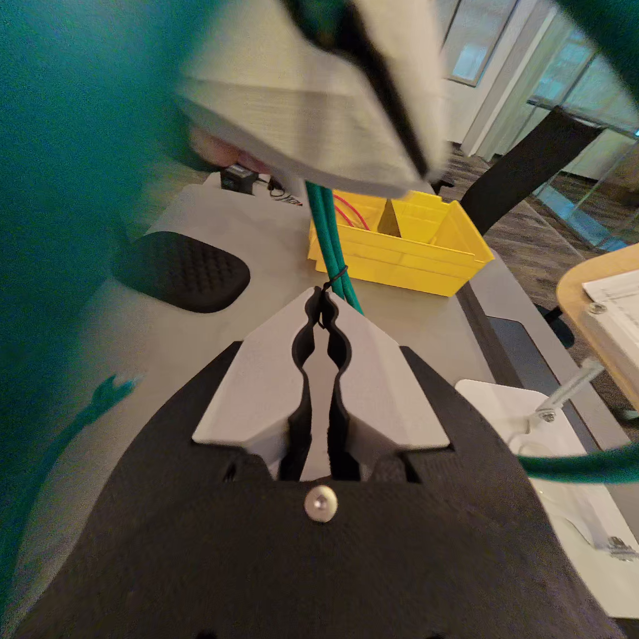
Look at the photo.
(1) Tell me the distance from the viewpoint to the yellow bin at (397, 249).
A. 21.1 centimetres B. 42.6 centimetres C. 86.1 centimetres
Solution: B.
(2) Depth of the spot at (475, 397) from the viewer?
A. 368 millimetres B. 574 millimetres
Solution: A.
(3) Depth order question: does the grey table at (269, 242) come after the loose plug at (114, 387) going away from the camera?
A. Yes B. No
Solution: A.
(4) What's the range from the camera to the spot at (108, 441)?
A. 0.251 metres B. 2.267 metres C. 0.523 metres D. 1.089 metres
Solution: A.
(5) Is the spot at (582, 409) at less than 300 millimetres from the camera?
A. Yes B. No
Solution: B.
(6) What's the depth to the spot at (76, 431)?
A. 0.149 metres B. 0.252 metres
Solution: B.
